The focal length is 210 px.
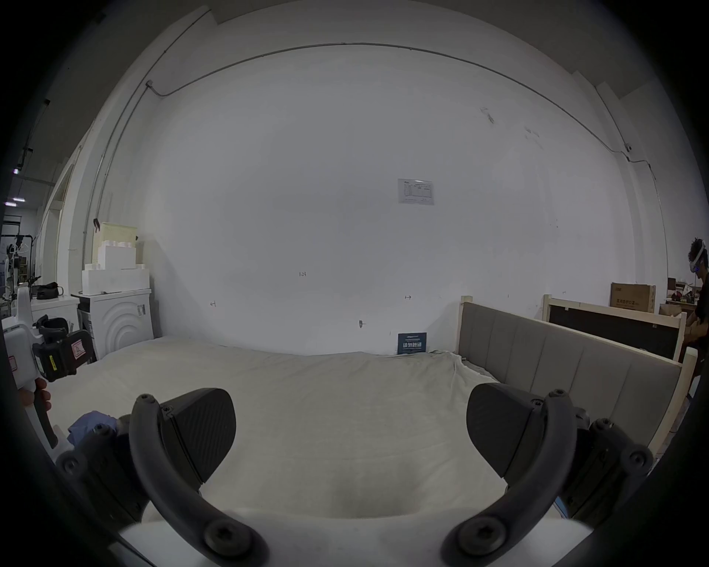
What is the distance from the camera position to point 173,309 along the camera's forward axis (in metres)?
1.196

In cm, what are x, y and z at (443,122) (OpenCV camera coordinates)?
(63.5, -116.4, 112.4)

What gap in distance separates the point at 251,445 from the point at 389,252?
1088 mm

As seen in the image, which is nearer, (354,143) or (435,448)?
(435,448)

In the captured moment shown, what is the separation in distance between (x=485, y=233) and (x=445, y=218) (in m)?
0.296

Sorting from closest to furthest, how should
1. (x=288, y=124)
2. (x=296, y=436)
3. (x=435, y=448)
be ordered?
(x=435, y=448)
(x=296, y=436)
(x=288, y=124)

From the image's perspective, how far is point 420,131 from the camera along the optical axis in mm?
1132

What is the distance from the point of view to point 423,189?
3.787 ft

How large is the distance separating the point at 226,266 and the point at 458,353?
153.2cm

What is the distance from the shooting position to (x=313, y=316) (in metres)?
1.187

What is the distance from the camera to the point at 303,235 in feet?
3.838

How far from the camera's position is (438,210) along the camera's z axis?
3.804 ft

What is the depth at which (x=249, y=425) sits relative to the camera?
48.5 centimetres

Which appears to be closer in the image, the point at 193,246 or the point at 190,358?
the point at 190,358

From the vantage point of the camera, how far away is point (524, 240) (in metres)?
1.158

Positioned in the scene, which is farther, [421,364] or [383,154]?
[383,154]

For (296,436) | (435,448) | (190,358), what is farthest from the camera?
(190,358)

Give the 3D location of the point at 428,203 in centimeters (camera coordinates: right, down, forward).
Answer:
(44.4, -48.3, 115.8)

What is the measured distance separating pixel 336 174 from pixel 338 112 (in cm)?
52.5

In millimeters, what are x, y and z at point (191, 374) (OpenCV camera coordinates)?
(-731, 405, 692)

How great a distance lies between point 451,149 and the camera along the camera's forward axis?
3.726 ft

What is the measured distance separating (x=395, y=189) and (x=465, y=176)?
51.0 cm

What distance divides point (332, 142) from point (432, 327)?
1.317 m
